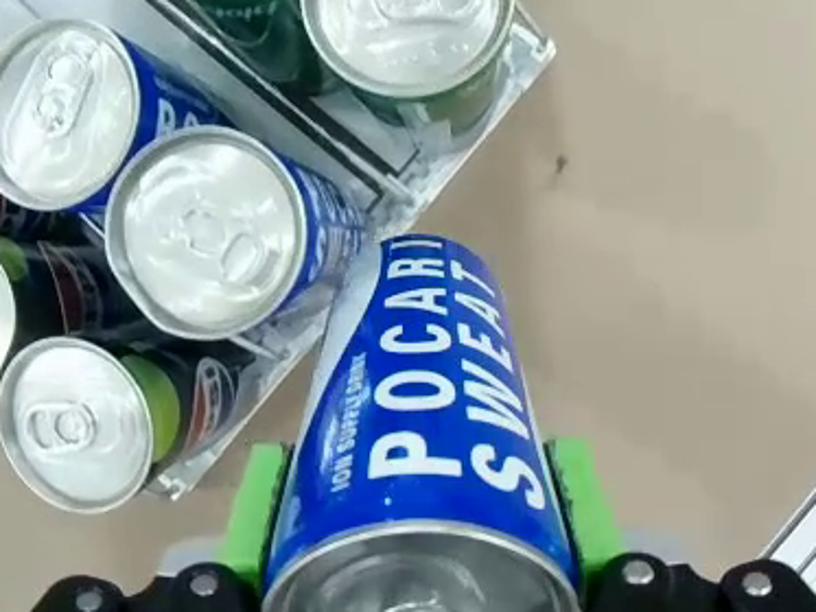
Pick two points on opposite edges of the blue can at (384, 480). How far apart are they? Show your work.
True span: about 4.2 cm
Endpoints: (287, 480), (552, 480)
Span in the image = 552 - 287 = 265 px
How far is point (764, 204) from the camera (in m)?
0.320
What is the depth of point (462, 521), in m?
0.098
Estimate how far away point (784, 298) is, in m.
0.320
